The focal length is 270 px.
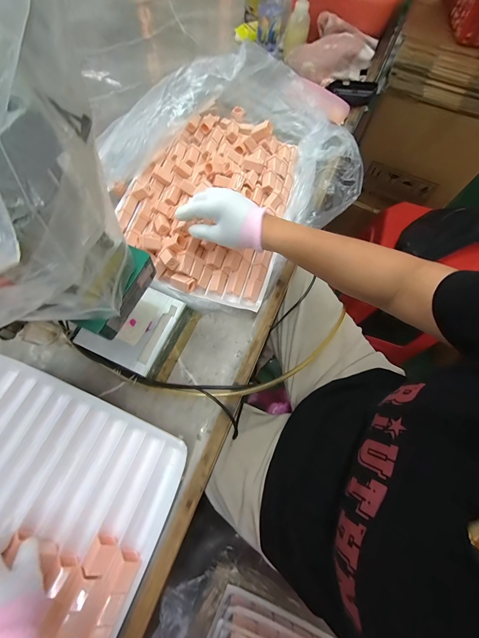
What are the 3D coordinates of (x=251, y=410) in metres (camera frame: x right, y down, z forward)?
(0.026, 0.191, 0.566)

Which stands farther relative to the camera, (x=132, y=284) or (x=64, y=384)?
(x=64, y=384)

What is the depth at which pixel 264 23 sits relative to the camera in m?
0.648

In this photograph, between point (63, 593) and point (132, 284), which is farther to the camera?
point (63, 593)

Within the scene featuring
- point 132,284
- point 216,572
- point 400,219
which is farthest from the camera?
point 400,219

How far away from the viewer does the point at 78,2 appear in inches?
31.07

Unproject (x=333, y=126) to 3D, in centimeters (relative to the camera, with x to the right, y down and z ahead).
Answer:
(19.3, -39.6, 55.8)

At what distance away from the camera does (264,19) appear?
25.23 inches

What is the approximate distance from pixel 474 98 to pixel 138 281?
0.805 m

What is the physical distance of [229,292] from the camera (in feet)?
1.518

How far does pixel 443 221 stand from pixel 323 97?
40.4 cm

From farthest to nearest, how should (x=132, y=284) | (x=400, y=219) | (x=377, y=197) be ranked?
1. (x=377, y=197)
2. (x=400, y=219)
3. (x=132, y=284)

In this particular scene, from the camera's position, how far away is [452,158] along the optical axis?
74.1cm

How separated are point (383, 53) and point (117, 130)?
659 mm

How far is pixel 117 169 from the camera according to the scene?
491 mm

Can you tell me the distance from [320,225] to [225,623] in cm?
65.8

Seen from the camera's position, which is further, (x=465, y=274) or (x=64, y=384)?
(x=64, y=384)

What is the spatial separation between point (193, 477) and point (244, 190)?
1.532 ft

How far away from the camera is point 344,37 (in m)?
0.571

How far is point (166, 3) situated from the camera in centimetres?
73.7

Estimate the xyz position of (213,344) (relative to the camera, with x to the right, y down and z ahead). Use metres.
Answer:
(-0.043, 0.042, 0.442)

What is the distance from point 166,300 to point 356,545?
1.166 feet

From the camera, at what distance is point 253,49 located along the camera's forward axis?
522 millimetres
